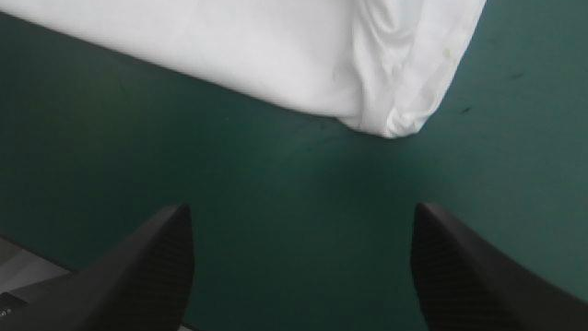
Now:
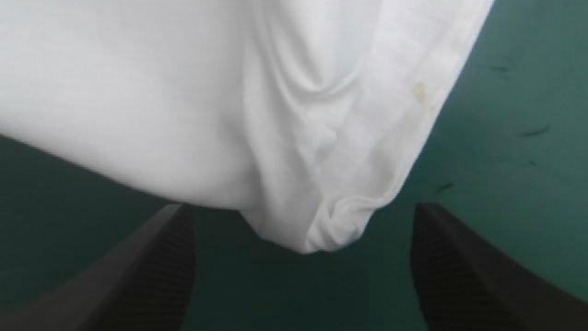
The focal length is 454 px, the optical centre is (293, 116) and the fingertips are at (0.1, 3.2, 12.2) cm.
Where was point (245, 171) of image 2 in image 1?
[353, 91]
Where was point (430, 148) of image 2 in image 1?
[454, 89]
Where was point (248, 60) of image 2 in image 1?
[355, 26]
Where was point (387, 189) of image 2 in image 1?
[431, 106]
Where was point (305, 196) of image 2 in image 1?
[386, 94]
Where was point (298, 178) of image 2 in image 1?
[383, 83]
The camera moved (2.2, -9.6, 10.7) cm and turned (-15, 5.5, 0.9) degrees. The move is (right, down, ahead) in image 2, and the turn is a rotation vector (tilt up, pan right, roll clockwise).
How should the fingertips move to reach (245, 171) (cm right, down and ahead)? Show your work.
In image 1: (353, 91)
Lens distortion: small
With the camera's turn undone = (353, 91) rotated by (15, -5.5, -0.9) degrees = (309, -33)
Shift in y = -33 − 171 = -204 px
Pixels from centre = -33 − 116 = -149 px
Depth = (focal length × move down − pixels from centre × move ahead) / shift = (454 × (-9.6) − (-149) × 10.7) / (-204) = (-4358.4 − (-1594.3)) / (-204) = -2764.1 / (-204) = 13.5 cm
Right of the camera = (x − centre x) × depth / focal length = (245 − 293) × 13.5 / 454 = -1.4 cm
Down from the camera = (y − centre y) × depth / focal length = (171 − 116) × 13.5 / 454 = 1.6 cm
Offset = (right, down, depth) − fingertips = (-1.4, 1.6, 13.5) − (0.1, 3.2, 12.2) = (-1.5, -1.6, 1.3) cm
Is that point where the fingertips would close? no
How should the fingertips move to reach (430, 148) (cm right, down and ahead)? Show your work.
In image 1: (454, 89)
Lens distortion: small
With the camera's turn undone = (454, 89) rotated by (15, -5.5, -0.9) degrees = (412, -35)
Shift in y = -35 − 148 = -183 px
Pixels from centre = -35 − 116 = -151 px
Depth = (focal length × move down − pixels from centre × move ahead) / shift = (454 × (-9.6) − (-151) × 10.7) / (-183) = (-4358.4 − (-1615.7)) / (-183) = -2742.7 / (-183) = 15.0 cm
Right of the camera = (x − centre x) × depth / focal length = (430 − 293) × 15.0 / 454 = 4.5 cm
Down from the camera = (y − centre y) × depth / focal length = (148 − 116) × 15.0 / 454 = 1.1 cm
Offset = (right, down, depth) − fingertips = (4.5, 1.1, 15.0) − (0.1, 3.2, 12.2) = (4.4, -2.1, 2.8) cm
Is that point where the fingertips would close? no
